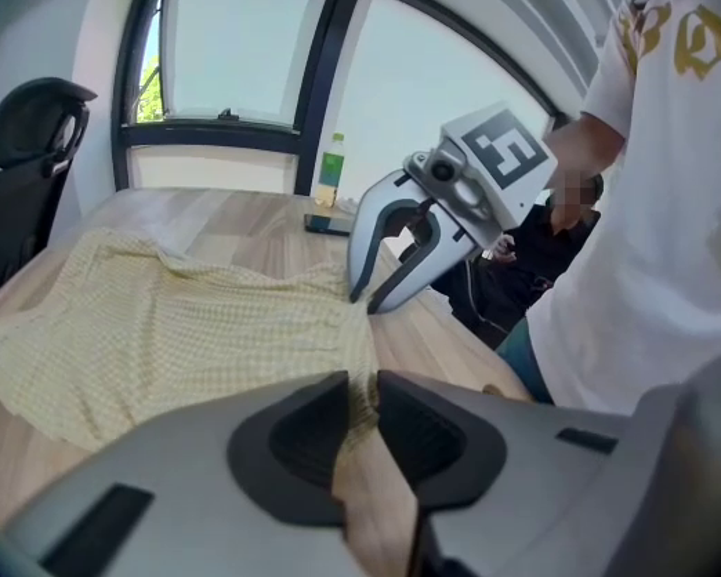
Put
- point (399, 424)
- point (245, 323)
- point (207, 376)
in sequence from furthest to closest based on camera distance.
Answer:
point (245, 323) > point (207, 376) > point (399, 424)

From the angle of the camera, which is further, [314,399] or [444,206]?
[444,206]

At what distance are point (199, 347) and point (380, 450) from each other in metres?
0.169

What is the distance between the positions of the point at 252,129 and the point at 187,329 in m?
0.903

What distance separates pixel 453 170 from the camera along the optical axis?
0.433 ft

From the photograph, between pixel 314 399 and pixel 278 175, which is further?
pixel 278 175

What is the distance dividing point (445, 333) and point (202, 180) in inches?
44.06

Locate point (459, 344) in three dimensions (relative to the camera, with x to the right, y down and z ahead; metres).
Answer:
(0.128, 0.074, 0.254)

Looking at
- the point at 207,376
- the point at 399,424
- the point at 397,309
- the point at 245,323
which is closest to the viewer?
the point at 399,424

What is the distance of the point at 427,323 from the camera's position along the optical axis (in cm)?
27.1

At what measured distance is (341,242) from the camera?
0.391 metres

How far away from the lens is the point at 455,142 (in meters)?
0.124

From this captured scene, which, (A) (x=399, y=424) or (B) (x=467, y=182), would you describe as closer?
(A) (x=399, y=424)

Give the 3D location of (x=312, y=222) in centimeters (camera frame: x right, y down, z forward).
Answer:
(-9.8, -13.4, 40.6)

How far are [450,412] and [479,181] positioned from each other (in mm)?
151

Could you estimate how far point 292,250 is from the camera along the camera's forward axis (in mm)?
325

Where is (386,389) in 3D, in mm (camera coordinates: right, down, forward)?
(13, 53, 103)

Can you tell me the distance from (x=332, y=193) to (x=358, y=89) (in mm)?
635

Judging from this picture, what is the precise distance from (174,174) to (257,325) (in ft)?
3.509

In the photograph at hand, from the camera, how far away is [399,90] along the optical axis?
713mm

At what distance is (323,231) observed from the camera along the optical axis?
40.0 centimetres

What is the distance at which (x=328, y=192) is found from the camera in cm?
53.4

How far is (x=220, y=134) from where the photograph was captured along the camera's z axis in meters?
0.622
